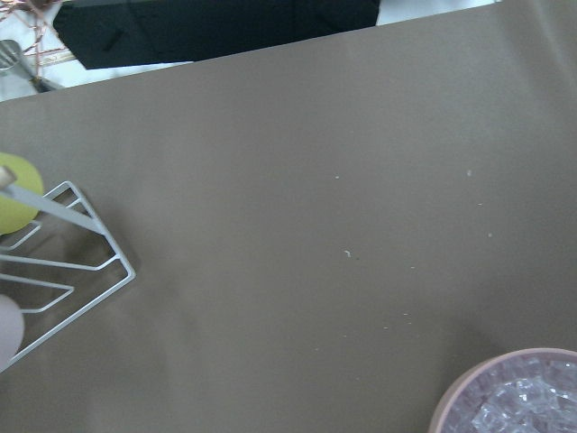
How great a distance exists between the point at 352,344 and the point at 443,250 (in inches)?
5.45

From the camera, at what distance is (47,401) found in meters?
0.422

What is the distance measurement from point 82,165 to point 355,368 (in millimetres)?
372

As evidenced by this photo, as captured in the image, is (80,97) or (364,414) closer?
(364,414)

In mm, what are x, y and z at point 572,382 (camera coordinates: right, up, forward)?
(239, -138, 352)

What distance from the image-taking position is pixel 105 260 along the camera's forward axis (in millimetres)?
451

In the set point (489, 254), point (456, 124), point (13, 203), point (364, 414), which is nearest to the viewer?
point (13, 203)

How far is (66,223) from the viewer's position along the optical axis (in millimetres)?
460

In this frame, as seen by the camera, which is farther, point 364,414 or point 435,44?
point 435,44

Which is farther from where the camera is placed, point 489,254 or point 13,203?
point 489,254

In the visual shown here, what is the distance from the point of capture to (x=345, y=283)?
1.452 feet

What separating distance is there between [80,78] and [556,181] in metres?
0.630

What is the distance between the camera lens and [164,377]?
0.425m

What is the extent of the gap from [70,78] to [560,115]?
2.111 ft

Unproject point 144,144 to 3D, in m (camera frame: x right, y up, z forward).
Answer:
(-0.165, 0.085, 0.480)

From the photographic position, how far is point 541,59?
49.4cm

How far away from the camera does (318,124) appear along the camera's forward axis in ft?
1.580

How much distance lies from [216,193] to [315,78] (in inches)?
7.04

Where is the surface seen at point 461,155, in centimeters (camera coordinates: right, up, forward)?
(19.3, 7.1, 47.1)

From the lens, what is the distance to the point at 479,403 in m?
0.371

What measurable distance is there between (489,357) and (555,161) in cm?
23.1

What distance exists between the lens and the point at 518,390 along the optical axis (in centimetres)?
36.1

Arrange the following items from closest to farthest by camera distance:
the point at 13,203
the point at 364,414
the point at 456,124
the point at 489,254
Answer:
the point at 13,203
the point at 364,414
the point at 489,254
the point at 456,124
